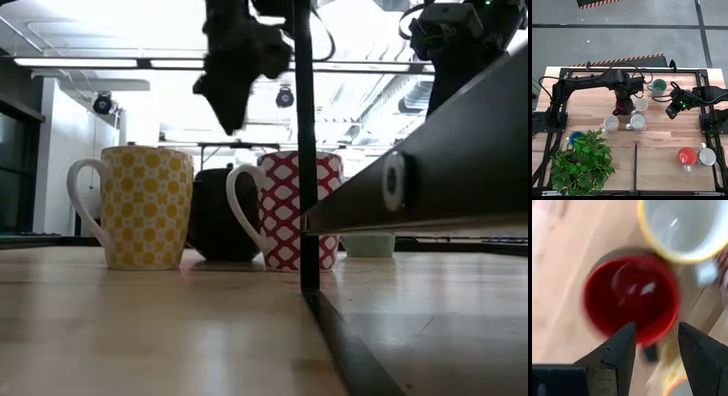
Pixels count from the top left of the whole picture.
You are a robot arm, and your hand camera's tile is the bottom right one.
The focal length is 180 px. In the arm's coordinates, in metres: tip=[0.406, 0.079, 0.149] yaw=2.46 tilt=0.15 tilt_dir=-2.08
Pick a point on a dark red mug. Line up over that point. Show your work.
Dark red mug: pixel (631, 298)
Going straight down, the gripper lands at: (653, 291)
Gap right in the image ≈ -0.033 m
Gap up in the image ≈ -0.010 m
Image right, in the arm's axes = (cos(yaw), sin(yaw)) = (cos(2.46), sin(2.46)) = (-0.777, 0.630)
Image up, in the arm's axes = (-sin(yaw), cos(yaw)) = (-0.630, -0.777)
Move = gap right × image right + gap up × image up = -0.033 × (-0.777, 0.630) + (-0.010) × (-0.630, -0.777) = (0.032, -0.013) m
Goal = tip + move = (0.406, 0.079) + (0.032, -0.013) = (0.438, 0.066) m
Length of the move = √(0.032² + (-0.013)²) = 0.035 m
Lined up to begin with (within 0.02 m)? 0.035 ≥ 0.02, so no
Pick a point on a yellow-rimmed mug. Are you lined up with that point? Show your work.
Yellow-rimmed mug: pixel (691, 227)
Going straight down, the gripper lands at: (653, 291)
Gap right in the image ≈ 0.050 m
Gap up in the image ≈ 0.089 m
Image right, in the arm's axes = (cos(yaw), sin(yaw)) = (cos(2.46), sin(2.46)) = (-0.777, 0.630)
Image up, in the arm's axes = (-sin(yaw), cos(yaw)) = (-0.630, -0.777)
Move = gap right × image right + gap up × image up = 0.050 × (-0.777, 0.630) + 0.089 × (-0.630, -0.777) = (-0.095, -0.038) m
Goal = tip + move = (0.406, 0.079) + (-0.095, -0.038) = (0.311, 0.041) m
Length of the move = √((-0.095)² + (-0.038)²) = 0.102 m
Lined up (within 0.02 m)? 0.102 ≥ 0.02, so no
